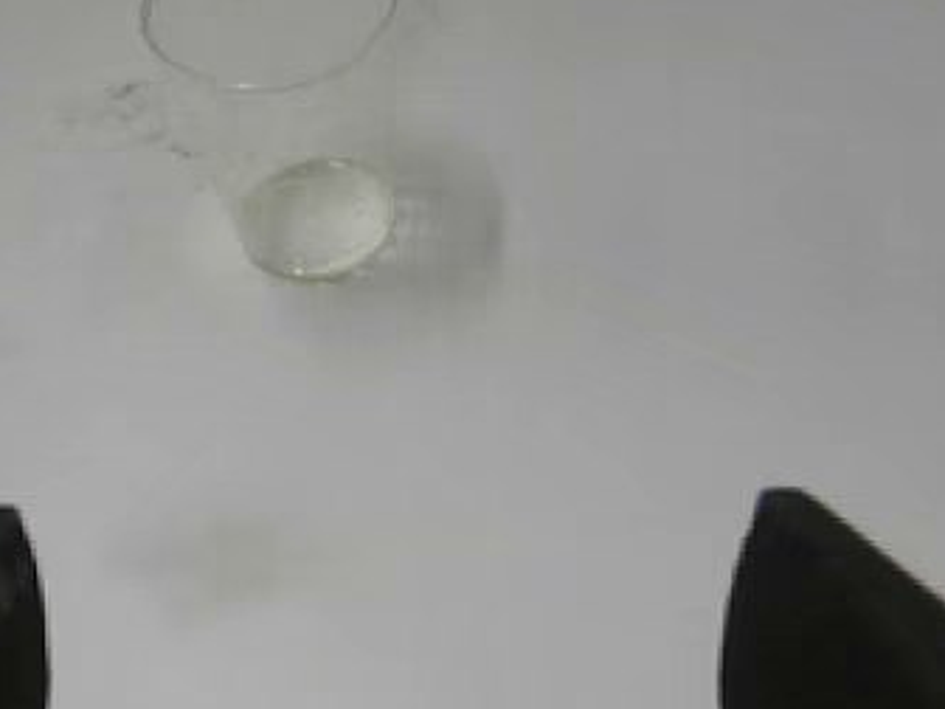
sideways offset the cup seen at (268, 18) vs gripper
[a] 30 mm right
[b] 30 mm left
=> [b] 30 mm left
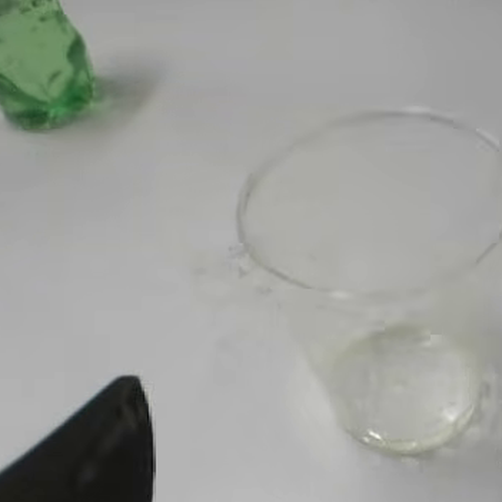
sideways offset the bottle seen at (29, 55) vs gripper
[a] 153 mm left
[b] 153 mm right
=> [a] 153 mm left
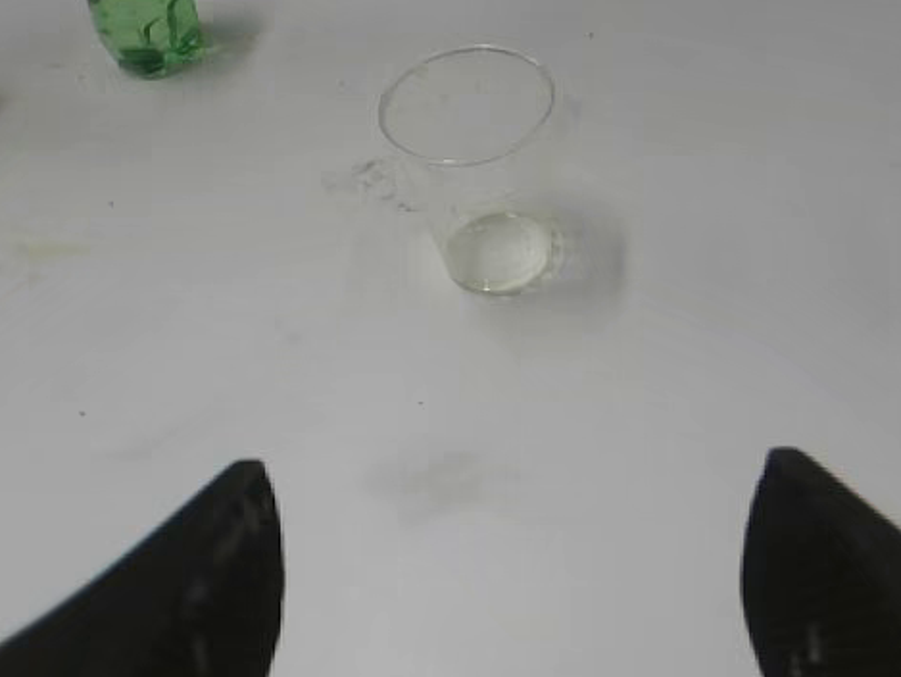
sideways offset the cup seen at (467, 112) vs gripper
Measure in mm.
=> 15 mm left
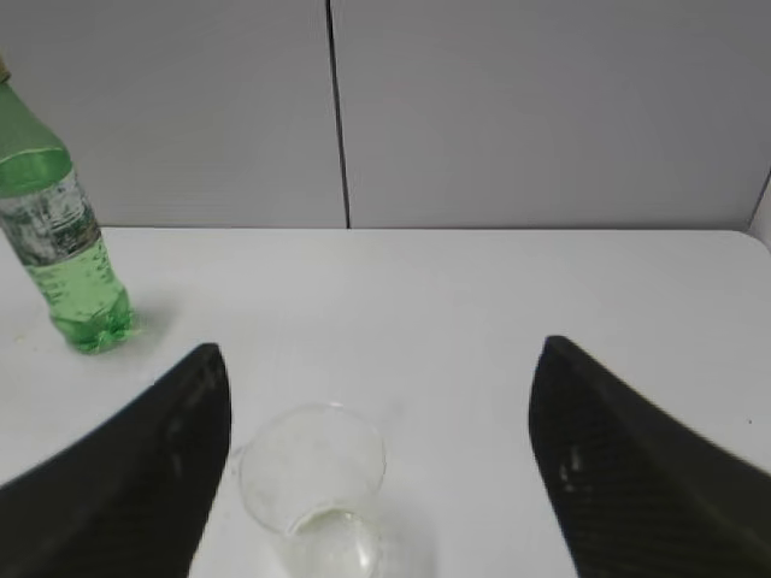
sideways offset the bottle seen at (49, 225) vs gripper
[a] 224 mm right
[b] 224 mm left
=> [b] 224 mm left
